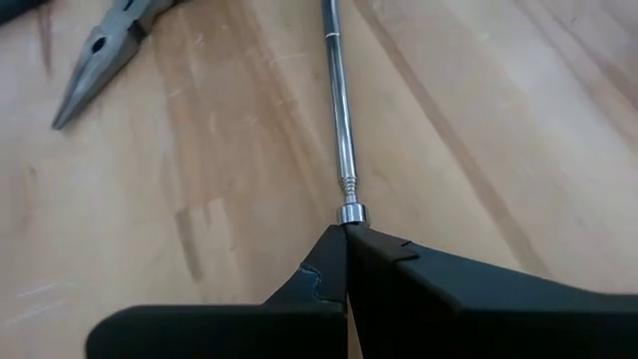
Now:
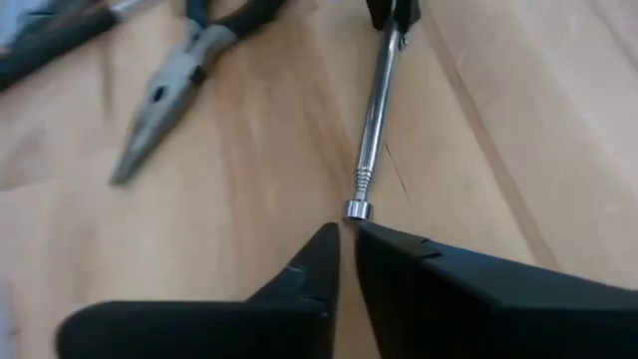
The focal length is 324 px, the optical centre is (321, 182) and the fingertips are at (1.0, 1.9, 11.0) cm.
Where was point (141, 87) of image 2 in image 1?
[82, 43]
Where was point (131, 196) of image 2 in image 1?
[73, 142]
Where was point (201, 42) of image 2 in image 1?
[139, 2]
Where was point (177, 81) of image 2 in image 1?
[117, 34]
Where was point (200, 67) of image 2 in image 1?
[138, 21]
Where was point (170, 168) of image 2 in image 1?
[113, 118]
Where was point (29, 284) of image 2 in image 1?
out of view
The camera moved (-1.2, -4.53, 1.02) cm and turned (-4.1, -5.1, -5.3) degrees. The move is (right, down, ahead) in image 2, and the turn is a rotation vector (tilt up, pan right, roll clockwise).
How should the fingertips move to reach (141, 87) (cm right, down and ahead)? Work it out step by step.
Same point in image 1: (82, 43)
Lens distortion: small
Without the rotation = (82, 43) rotated by (4.1, 5.1, 5.3) degrees = (131, 4)
Parallax in y = 4 − 87 = -83 px
Pixels from centre = 4 − 182 = -178 px
Depth = (focal length × move down − pixels from centre × move ahead) / parallax = (324 × (-4.53) − (-178) × 1.02) / (-83) = (-1467.72 − (-181.56)) / (-83) = -1286.16 / (-83) = 15.5 cm
Right of the camera = (x − centre x) × depth / focal length = (141 − 321) × 15.5 / 324 = -8.6 cm
Down from the camera = (y − centre y) × depth / focal length = (87 − 182) × 15.5 / 324 = -4.5 cm
From the fingertips = (right, down, depth) − fingertips = (-8.6, -4.5, 15.5) − (1.0, 1.9, 11.0) = (-9.6, -6.4, 4.5) cm
Would closing now pinch that exact spot? no
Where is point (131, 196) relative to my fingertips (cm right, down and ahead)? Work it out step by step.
Same point in image 1: (73, 142)
Lens distortion: small
Without the rotation = (73, 142) rotated by (4.1, 5.1, 5.3) degrees = (118, 101)
Parallax in y = 101 − 196 = -95 px
Pixels from centre = 101 − 182 = -81 px
Depth = (focal length × move down − pixels from centre × move ahead) / parallax = (324 × (-4.53) − (-81) × 1.02) / (-95) = (-1467.72 − (-82.62)) / (-95) = -1385.1 / (-95) = 14.6 cm
Right of the camera ≈ -8.7 cm
Down from the camera ≈ 0.7 cm
From the fingertips = (right, down, depth) − fingertips = (-8.7, 0.7, 14.6) − (1.0, 1.9, 11.0) = (-9.7, -1.2, 3.6) cm
Would closing now pinch that exact spot? no
